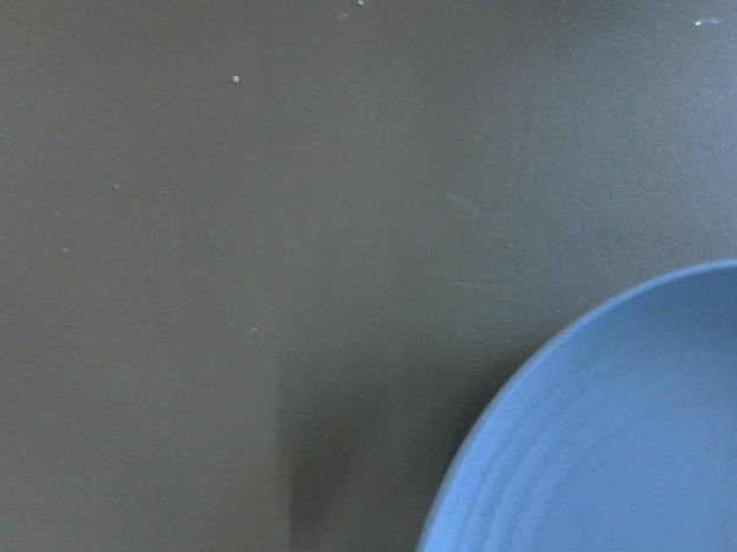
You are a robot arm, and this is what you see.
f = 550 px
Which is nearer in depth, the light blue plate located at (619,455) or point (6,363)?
point (6,363)
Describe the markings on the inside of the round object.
It has faint curved ridges running parallel to its rim, with tiny dark speckles.
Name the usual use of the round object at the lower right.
Holding or serving food
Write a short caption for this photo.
Blue dish on a grey surface
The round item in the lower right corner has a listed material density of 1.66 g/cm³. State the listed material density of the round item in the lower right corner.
1.66 g/cm³
